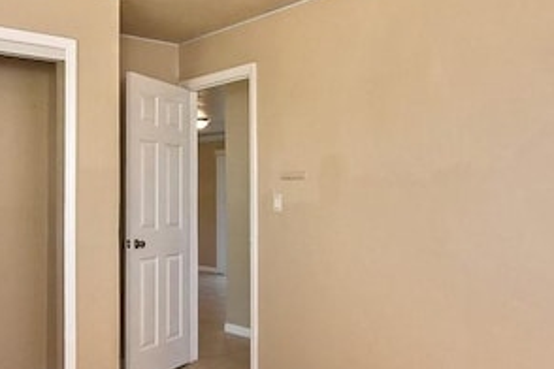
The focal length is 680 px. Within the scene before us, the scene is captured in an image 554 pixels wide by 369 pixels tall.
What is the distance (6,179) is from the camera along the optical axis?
4476 mm

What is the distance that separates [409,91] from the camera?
12.1 feet

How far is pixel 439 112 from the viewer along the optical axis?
3537 millimetres

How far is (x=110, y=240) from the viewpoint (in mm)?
4054

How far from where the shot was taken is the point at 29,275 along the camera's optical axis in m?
4.59

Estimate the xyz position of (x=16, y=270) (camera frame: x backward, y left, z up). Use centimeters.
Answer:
(-453, 178, -58)

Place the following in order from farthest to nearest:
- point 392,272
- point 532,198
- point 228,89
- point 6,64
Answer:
point 228,89 → point 6,64 → point 392,272 → point 532,198

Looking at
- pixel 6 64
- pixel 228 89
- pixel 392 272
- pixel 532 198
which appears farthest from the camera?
pixel 228 89

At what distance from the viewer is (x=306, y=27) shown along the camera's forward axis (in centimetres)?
428

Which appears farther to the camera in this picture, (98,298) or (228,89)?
(228,89)

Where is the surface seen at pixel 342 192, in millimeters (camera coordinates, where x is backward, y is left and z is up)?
(-4063, -377, -48)

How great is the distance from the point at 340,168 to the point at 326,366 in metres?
1.19

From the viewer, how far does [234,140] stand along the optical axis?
20.4 feet

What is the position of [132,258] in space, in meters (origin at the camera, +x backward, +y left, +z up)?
(-4.56, 0.98, -0.50)

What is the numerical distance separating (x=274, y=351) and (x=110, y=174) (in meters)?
1.58

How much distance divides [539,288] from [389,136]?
1.13 meters

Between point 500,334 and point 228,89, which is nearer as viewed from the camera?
point 500,334

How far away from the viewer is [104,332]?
4.01m

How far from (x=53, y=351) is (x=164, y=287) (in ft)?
2.88

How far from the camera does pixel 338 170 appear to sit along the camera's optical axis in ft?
13.4

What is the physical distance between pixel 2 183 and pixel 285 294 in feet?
6.65

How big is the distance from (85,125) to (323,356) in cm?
199
